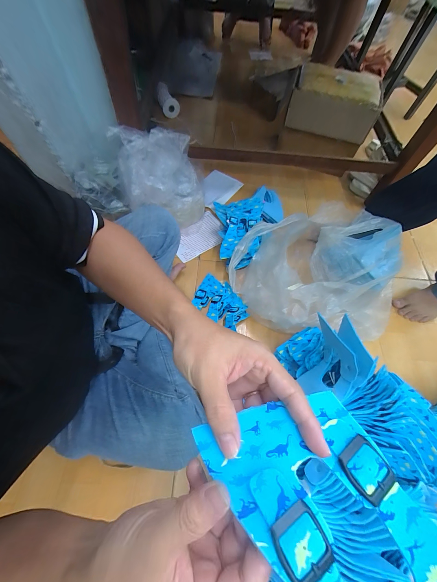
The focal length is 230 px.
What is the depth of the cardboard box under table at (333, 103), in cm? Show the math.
Endpoints: (293, 91), (380, 112)
Real size ≈ 32.6 cm
Size in the image = √((380 - 293)² + (112 - 91)²) = 89 px
Depth = focal length · real size / size in the image = 230 · 32.6 / 89 = 84.2 cm
